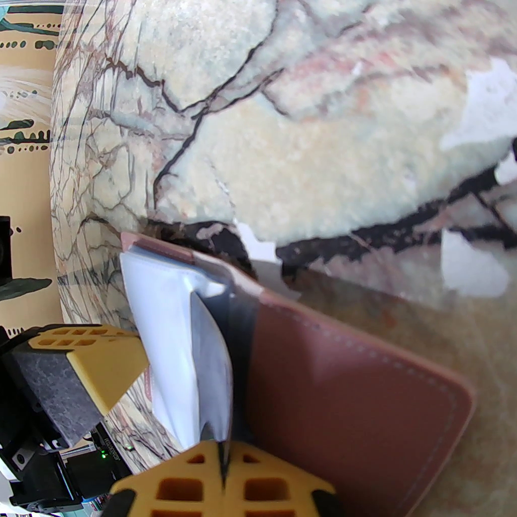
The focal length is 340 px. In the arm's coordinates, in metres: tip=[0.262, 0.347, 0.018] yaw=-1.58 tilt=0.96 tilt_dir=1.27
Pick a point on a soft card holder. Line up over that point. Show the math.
Soft card holder: pixel (348, 384)
Spot straight below the gripper: (258, 418)
Error right in the image ≈ 0.027 m
Error up in the image ≈ 0.025 m
Image right, in the arm's axes = (cos(yaw), sin(yaw)) = (cos(-1.58), sin(-1.58)) = (-0.009, -1.000)
Image up, in the arm's axes = (-sin(yaw), cos(yaw)) = (1.000, -0.009)
Move = error right × image right + error up × image up = 0.027 × (-0.009, -1.000) + 0.025 × (1.000, -0.009) = (0.025, -0.027) m
Target = tip + move = (0.262, 0.347) + (0.025, -0.027) = (0.287, 0.320) m
Distance to move = √(0.025² + (-0.027)²) = 0.037 m
Lined up before moving (within 0.02 m)? 0.037 ≥ 0.02, so no
